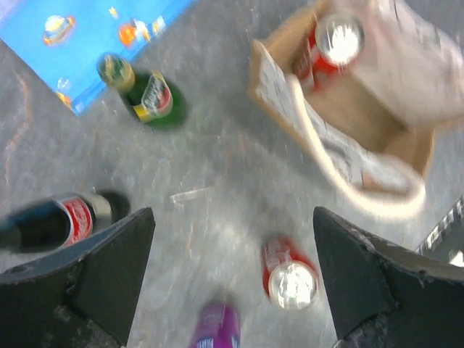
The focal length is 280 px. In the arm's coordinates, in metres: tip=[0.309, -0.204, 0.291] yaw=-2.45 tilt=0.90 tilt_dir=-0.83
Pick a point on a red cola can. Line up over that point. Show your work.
Red cola can: pixel (291, 280)
Going straight down, the gripper lands at: (247, 189)
Offset right in the picture ≈ 0.050 m
Offset up in the picture ≈ -0.096 m
Picture right, in the arm's axes = (cos(yaw), sin(yaw)) = (cos(-2.45), sin(-2.45)) = (-0.770, -0.638)
Picture up, in the arm's axes = (-sin(yaw), cos(yaw)) = (0.638, -0.770)
Move = offset right × picture right + offset up × picture up = 0.050 × (-0.770, -0.638) + (-0.096) × (0.638, -0.770) = (-0.100, 0.042) m
New position = tip + move = (0.309, -0.204) + (-0.100, 0.042) = (0.209, -0.162) m
Distance to move = √((-0.100)² + 0.042²) = 0.108 m
Lined up before moving (within 0.02 m)? 0.108 ≥ 0.02, so no
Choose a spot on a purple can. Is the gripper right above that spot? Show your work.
Purple can: pixel (218, 326)
Going straight down, the gripper lands at: (247, 189)
Offset right in the picture ≈ -0.036 m
Offset up in the picture ≈ -0.171 m
Picture right, in the arm's axes = (cos(yaw), sin(yaw)) = (cos(-2.45), sin(-2.45)) = (-0.770, -0.638)
Picture up, in the arm's axes = (-sin(yaw), cos(yaw)) = (0.638, -0.770)
Move = offset right × picture right + offset up × picture up = -0.036 × (-0.770, -0.638) + (-0.171) × (0.638, -0.770) = (-0.081, 0.155) m
New position = tip + move = (0.309, -0.204) + (-0.081, 0.155) = (0.228, -0.049) m
Distance to move = √((-0.081)² + 0.155²) = 0.175 m
Lined up (within 0.02 m)? 0.175 ≥ 0.02, so no
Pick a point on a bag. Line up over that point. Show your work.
Bag: pixel (349, 112)
Going straight down, the gripper lands at: (247, 189)
Offset right in the picture ≈ 0.151 m
Offset up in the picture ≈ 0.114 m
Picture right, in the arm's axes = (cos(yaw), sin(yaw)) = (cos(-2.45), sin(-2.45)) = (-0.770, -0.638)
Picture up, in the arm's axes = (-sin(yaw), cos(yaw)) = (0.638, -0.770)
Move = offset right × picture right + offset up × picture up = 0.151 × (-0.770, -0.638) + 0.114 × (0.638, -0.770) = (-0.044, -0.184) m
New position = tip + move = (0.309, -0.204) + (-0.044, -0.184) = (0.265, -0.388) m
Distance to move = √((-0.044)² + (-0.184)²) = 0.189 m
Lined up before moving (within 0.02 m)? 0.189 ≥ 0.02, so no
